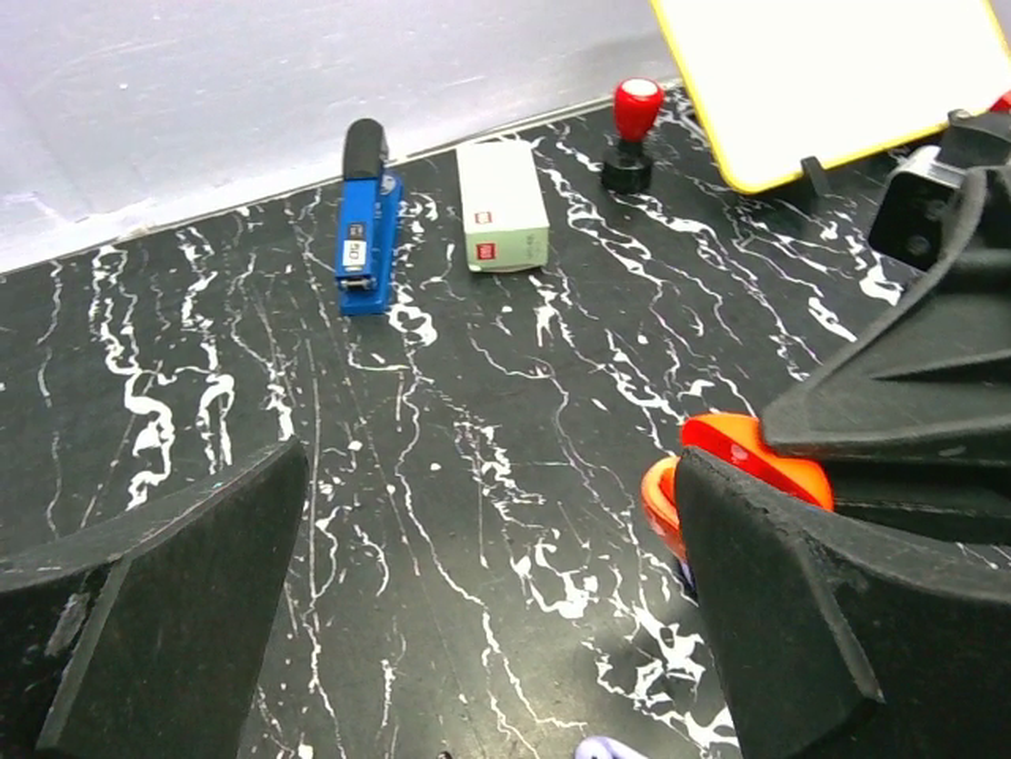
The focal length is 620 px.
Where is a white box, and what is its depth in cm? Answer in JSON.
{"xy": [503, 212], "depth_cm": 41.6}
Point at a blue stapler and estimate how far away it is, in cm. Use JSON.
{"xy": [373, 190], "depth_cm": 42.3}
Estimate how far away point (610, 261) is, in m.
0.440
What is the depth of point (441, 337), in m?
0.401
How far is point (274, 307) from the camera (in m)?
0.423
